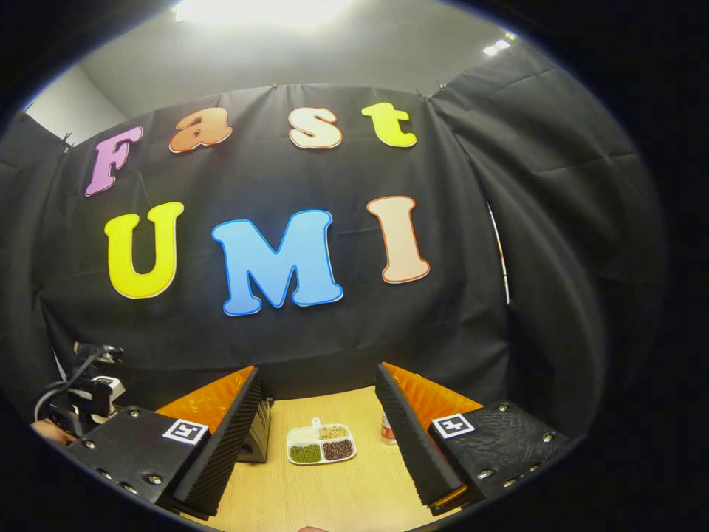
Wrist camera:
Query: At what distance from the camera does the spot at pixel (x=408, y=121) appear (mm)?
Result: 753 millimetres, roughly.
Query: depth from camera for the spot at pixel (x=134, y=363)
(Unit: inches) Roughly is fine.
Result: Somewhere near 17 inches.
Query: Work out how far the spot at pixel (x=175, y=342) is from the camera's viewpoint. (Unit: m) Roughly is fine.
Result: Around 0.52 metres.
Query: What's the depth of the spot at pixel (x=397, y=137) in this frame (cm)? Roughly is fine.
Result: The depth is 73 centimetres.
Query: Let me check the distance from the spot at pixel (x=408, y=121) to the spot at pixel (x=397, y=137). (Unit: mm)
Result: It's about 136 millimetres.
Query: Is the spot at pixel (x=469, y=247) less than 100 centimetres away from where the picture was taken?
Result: Yes.
